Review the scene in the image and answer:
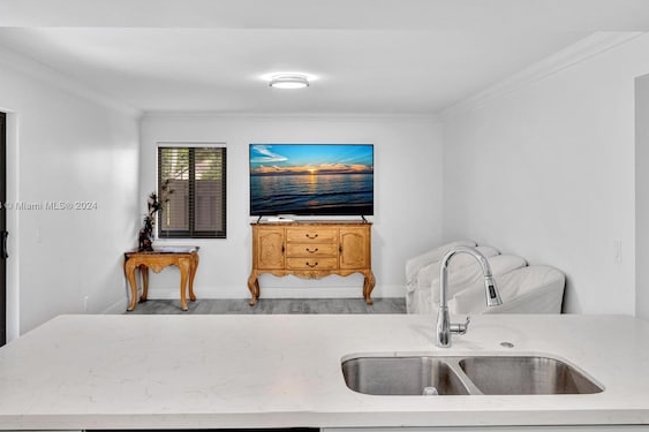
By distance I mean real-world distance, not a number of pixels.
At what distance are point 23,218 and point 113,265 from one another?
5.89 ft

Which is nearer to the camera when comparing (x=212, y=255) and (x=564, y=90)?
(x=564, y=90)

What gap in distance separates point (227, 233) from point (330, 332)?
4542 mm

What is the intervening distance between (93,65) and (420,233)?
4.25 m

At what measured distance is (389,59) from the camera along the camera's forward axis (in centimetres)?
356

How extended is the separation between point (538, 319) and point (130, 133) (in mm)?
5106

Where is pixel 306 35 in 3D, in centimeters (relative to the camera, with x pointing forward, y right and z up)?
(297, -11, 111)

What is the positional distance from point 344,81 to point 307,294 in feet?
9.89

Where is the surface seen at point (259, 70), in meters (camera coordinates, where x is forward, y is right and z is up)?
(3.87, -0.52, 1.16)

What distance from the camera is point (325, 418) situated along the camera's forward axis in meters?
1.21

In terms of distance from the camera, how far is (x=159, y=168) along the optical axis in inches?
244

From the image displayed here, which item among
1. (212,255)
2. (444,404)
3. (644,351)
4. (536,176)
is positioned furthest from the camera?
(212,255)

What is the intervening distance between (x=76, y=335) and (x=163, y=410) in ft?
2.54

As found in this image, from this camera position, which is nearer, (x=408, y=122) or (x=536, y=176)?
(x=536, y=176)

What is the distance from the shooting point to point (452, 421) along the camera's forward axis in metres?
1.24

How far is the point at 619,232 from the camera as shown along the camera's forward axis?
2830mm

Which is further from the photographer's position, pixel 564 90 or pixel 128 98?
pixel 128 98

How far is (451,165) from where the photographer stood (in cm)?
595

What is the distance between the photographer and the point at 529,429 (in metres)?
1.27

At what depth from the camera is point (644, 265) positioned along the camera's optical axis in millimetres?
2695

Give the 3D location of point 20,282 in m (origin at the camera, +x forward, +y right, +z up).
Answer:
(3.50, -2.20, -0.48)

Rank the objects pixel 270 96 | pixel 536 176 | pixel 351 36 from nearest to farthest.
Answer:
pixel 351 36
pixel 536 176
pixel 270 96

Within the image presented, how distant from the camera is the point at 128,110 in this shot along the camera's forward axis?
558 cm
